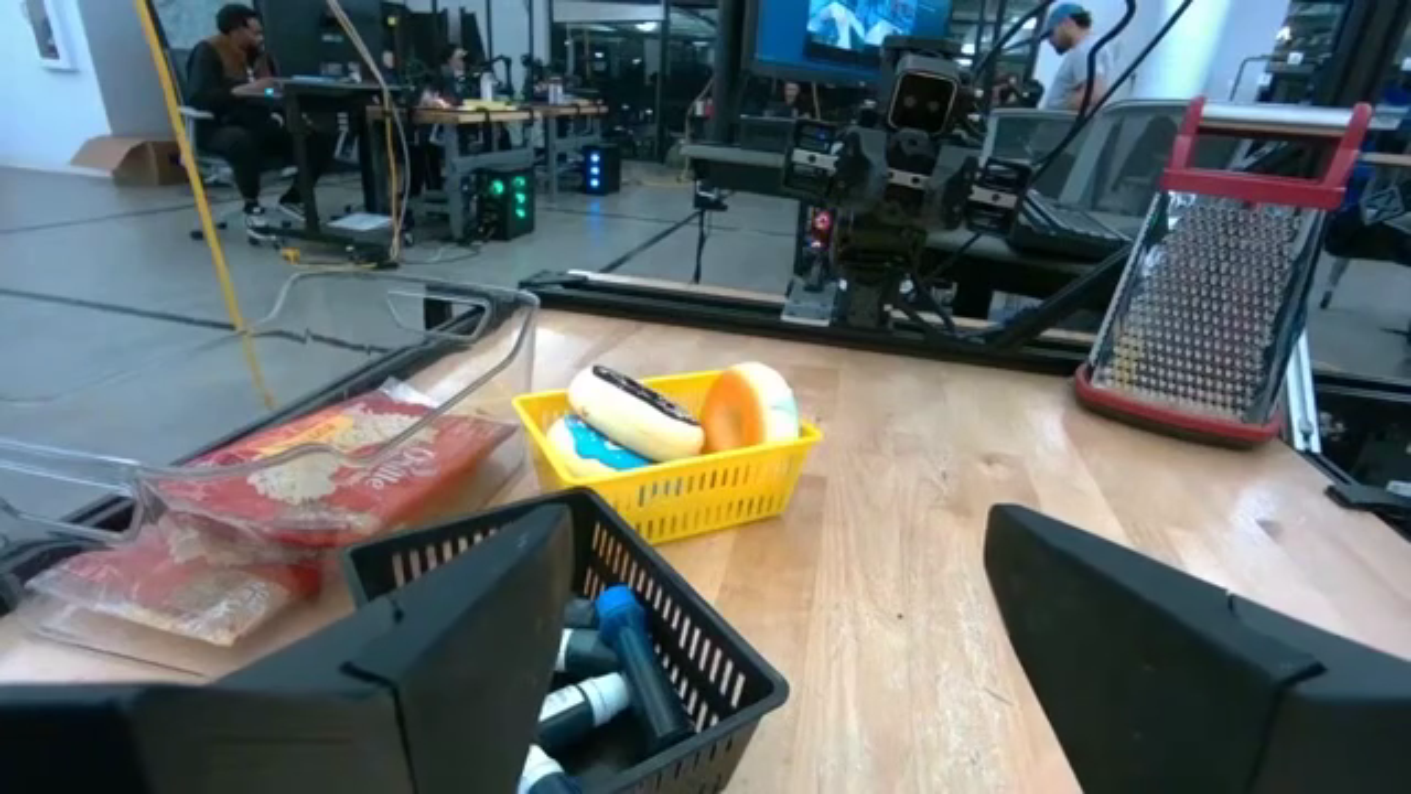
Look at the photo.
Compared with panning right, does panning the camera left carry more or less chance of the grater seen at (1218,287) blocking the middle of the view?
less
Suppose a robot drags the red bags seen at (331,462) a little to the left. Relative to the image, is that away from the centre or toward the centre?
away from the centre
